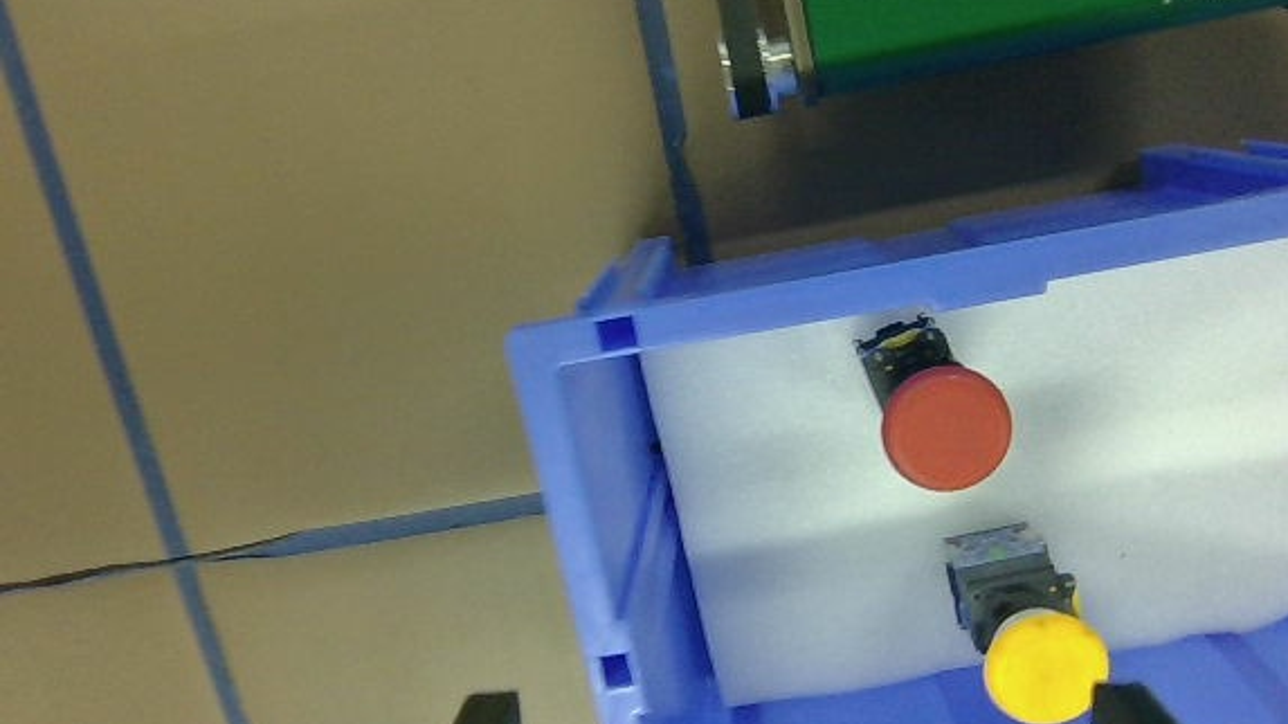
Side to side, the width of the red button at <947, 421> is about 3.8 centimetres.
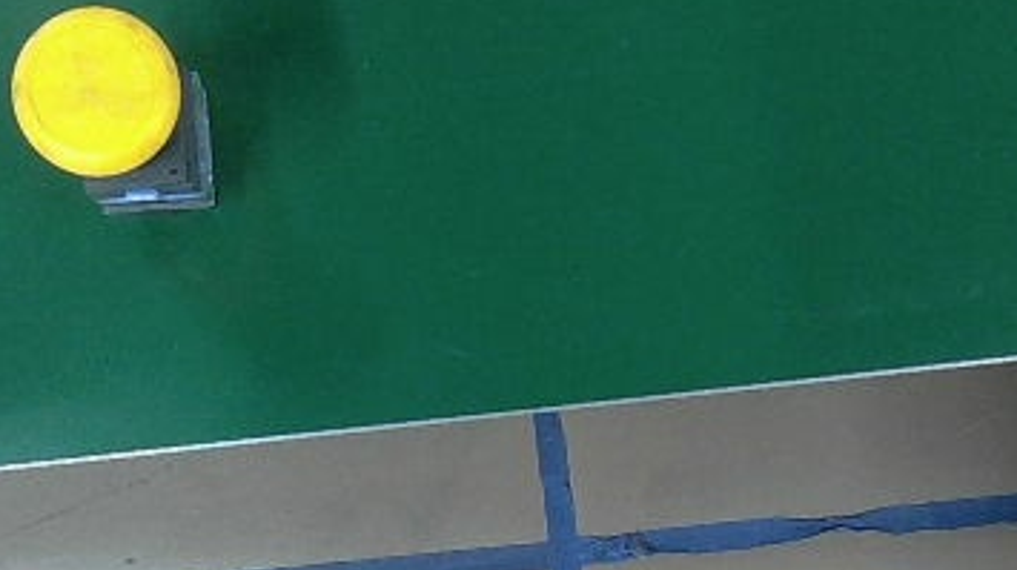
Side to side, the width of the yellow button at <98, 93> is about 3.9 centimetres.
